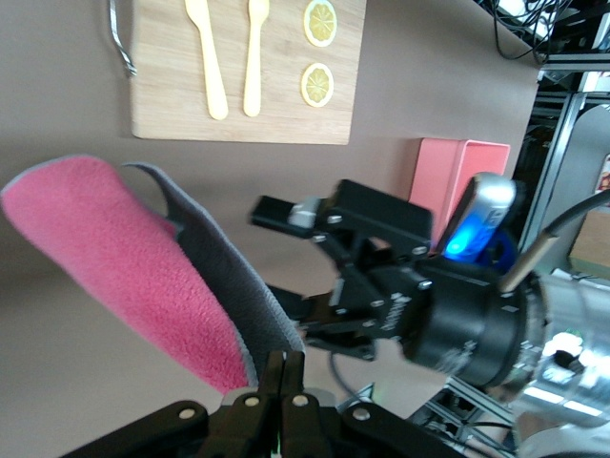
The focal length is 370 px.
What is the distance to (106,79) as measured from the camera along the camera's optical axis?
366mm

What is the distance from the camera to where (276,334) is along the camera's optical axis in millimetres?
206

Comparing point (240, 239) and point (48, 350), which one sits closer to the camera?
point (48, 350)

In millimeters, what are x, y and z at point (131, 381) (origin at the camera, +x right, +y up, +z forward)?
(-231, -193, 478)

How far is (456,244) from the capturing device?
29.2 centimetres

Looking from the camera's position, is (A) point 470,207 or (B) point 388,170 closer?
(A) point 470,207

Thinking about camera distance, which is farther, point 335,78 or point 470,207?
point 335,78

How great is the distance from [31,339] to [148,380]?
0.157m

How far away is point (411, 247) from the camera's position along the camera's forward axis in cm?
25.1

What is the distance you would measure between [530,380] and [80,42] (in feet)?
1.522

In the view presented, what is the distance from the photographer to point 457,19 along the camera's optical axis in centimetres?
71.7

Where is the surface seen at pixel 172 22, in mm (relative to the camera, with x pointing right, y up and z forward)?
(-141, 218, 379)

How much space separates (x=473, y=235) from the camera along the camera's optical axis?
0.926 feet

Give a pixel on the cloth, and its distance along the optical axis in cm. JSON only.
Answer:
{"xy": [124, 259], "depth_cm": 22.9}

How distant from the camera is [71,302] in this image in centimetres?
40.0

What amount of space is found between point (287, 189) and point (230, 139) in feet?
0.422

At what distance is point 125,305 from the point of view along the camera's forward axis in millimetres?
219

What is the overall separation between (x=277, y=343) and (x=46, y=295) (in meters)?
0.312
